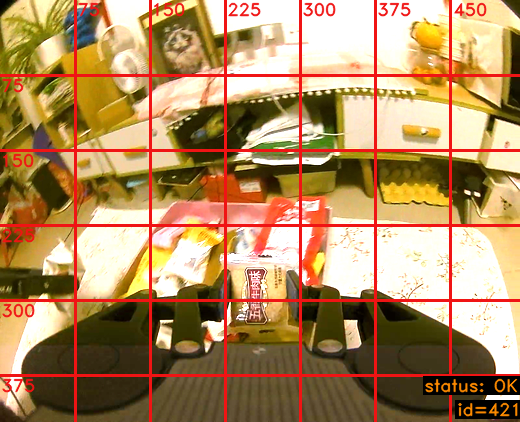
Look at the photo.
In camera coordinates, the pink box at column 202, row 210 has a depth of 372 millimetres.
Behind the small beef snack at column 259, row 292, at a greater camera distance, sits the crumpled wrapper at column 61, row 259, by 52 millimetres.
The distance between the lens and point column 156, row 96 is 711 millimetres.
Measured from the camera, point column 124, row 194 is 1092 millimetres away.
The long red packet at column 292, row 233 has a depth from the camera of 260 millimetres.
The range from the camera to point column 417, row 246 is 276 millimetres.
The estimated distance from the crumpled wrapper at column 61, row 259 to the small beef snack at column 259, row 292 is 196 millimetres.
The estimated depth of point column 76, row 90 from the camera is 654 millimetres.
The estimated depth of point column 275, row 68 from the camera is 585 millimetres.
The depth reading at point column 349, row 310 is 86 millimetres.
